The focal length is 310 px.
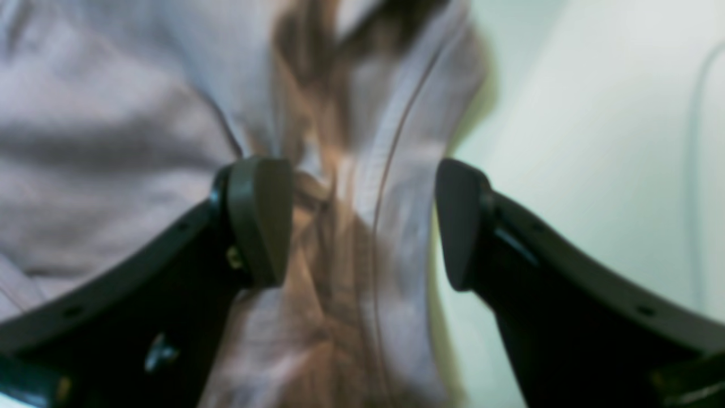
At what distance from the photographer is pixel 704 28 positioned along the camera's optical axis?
0.443 feet

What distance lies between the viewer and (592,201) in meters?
0.131

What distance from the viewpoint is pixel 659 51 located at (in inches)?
5.26

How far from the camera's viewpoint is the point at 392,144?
12.8 centimetres

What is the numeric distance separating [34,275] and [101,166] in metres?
0.050

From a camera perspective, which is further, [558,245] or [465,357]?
[465,357]

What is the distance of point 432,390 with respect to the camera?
0.128 metres

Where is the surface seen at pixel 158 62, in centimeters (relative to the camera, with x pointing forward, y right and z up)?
(11.2, -7.5, 5.2)

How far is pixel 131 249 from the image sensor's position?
109mm

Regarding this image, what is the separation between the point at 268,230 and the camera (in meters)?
0.084

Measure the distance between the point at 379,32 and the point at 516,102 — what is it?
64 mm

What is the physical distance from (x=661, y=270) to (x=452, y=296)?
3.65 inches

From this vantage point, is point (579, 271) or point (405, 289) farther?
point (405, 289)

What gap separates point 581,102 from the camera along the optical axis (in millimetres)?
131

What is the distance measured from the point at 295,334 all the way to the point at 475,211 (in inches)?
3.36

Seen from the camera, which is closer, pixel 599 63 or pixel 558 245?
pixel 558 245

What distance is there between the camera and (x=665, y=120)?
0.436 ft

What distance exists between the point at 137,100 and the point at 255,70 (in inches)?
1.81

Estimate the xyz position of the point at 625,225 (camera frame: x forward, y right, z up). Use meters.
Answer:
(0.131, 0.112, -0.009)

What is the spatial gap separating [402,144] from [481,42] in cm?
5.5

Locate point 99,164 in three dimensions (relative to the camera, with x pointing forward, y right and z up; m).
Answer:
(0.111, -0.095, 0.015)
